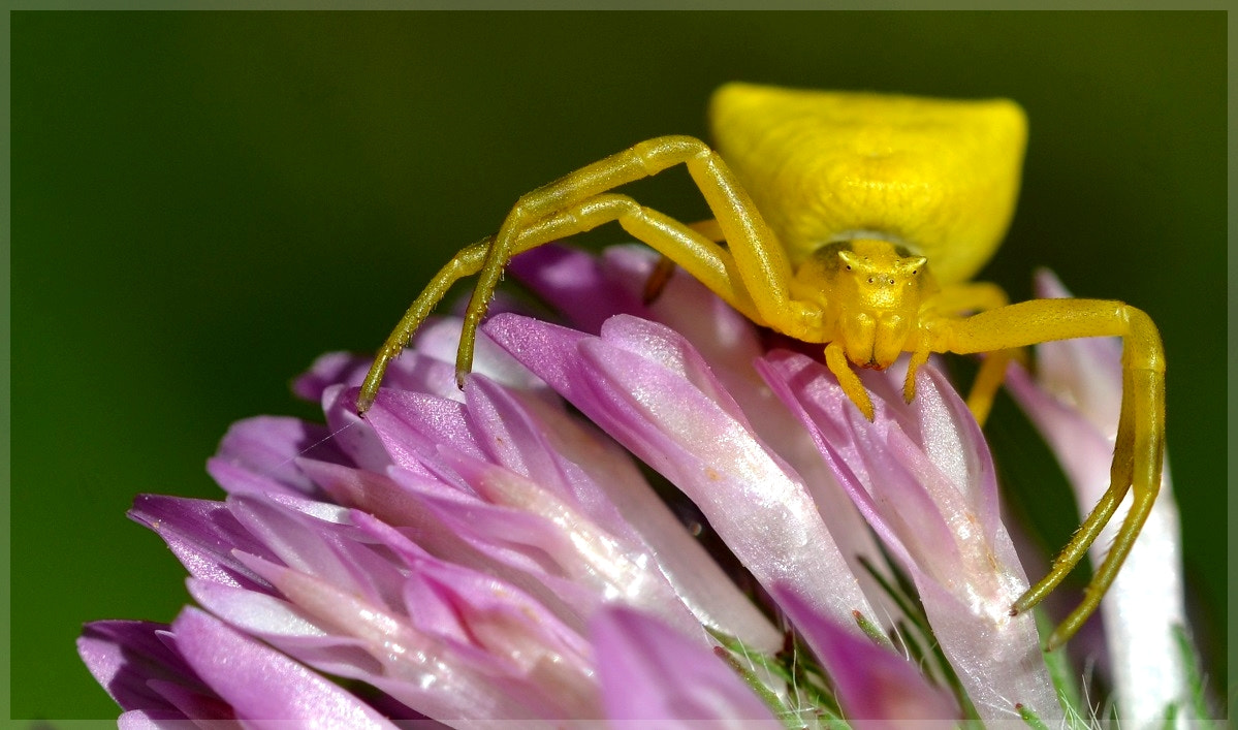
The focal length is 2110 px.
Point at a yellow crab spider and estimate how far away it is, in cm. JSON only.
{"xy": [852, 262], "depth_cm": 4.1}
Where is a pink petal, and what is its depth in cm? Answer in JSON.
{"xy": [692, 445], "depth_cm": 3.8}
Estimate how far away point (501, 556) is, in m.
0.04
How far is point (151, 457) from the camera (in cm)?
5.9
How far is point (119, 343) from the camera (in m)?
0.06
